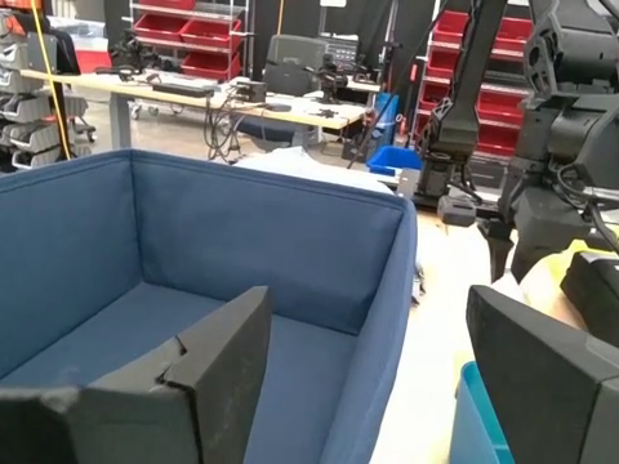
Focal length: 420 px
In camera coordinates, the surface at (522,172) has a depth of 0.406 meters.
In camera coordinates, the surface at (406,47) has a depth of 3.855 meters.
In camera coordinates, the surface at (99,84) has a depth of 2.183 meters.
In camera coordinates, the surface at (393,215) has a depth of 0.345 meters.
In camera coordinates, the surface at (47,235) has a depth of 0.318 meters.
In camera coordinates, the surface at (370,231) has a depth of 0.352 meters.
